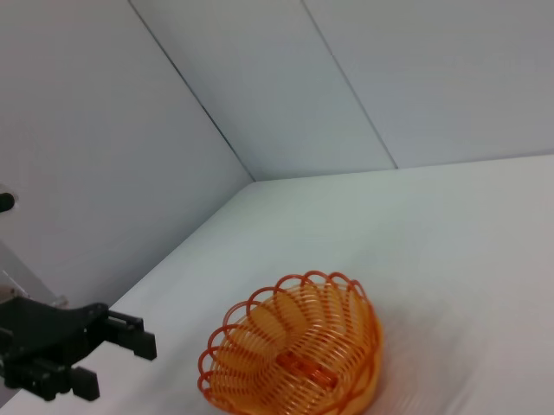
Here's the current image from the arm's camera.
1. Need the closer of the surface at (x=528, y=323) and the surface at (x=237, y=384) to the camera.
the surface at (x=528, y=323)
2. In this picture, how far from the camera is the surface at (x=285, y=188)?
about 85.4 cm
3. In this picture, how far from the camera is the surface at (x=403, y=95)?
about 56.3 cm
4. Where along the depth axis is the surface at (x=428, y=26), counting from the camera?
about 48.6 cm
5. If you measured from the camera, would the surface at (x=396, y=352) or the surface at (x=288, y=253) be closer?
the surface at (x=396, y=352)
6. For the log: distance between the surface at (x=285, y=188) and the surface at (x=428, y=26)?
about 41.2 cm
